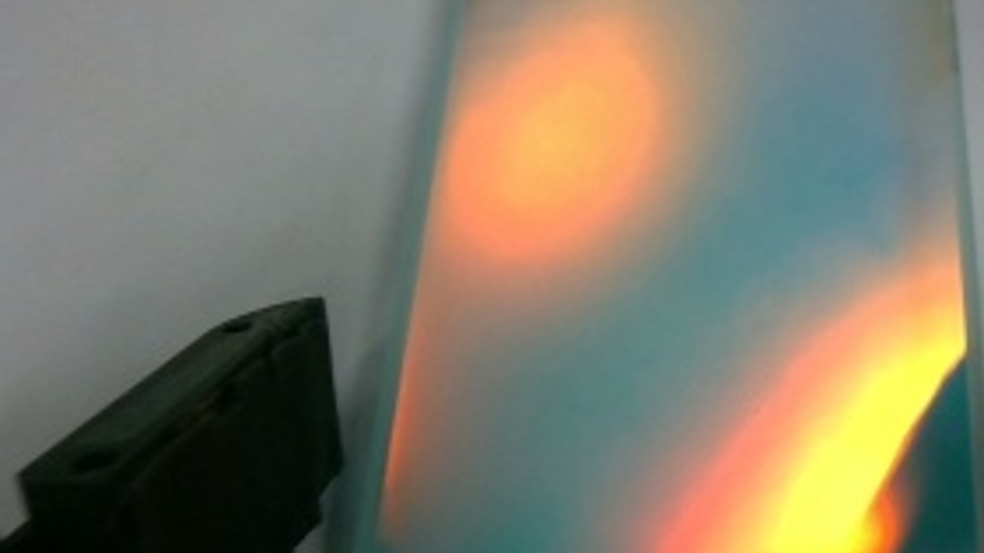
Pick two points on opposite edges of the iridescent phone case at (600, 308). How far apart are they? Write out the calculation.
True size ≈ 7.9 cm
Edges: (404, 308), (964, 308)
Apparent size = 964 - 404 = 560 px
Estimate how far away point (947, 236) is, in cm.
11.2
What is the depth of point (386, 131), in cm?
11.1
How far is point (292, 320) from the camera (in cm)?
8.3
